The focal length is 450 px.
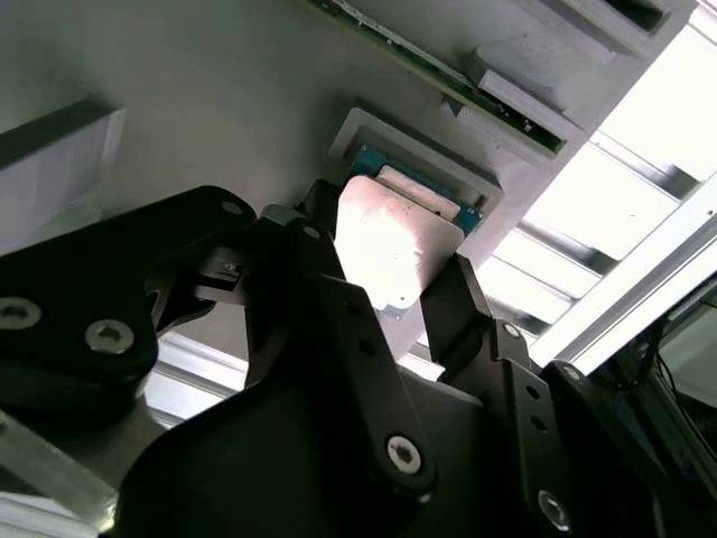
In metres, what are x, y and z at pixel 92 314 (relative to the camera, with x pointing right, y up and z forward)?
(-0.041, -0.007, 0.067)

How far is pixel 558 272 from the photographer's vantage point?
186mm

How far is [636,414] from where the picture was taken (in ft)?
2.91

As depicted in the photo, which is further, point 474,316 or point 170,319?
point 474,316

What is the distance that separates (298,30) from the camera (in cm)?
13.5

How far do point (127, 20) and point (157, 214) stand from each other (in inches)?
3.18

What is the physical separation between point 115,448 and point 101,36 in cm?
13.3

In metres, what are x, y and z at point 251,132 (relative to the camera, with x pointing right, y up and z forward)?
(-0.036, 0.046, 0.153)

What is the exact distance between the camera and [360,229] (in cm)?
14.6

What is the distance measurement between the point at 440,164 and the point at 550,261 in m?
0.07

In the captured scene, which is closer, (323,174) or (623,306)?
(323,174)

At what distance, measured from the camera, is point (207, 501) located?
54 mm

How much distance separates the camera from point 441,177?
0.480 ft

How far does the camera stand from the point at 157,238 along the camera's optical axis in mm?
89

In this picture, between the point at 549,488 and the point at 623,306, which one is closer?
the point at 549,488

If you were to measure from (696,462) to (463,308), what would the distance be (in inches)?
39.79

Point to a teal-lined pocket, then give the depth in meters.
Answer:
[469,212], 0.145 meters

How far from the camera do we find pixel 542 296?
0.19 m
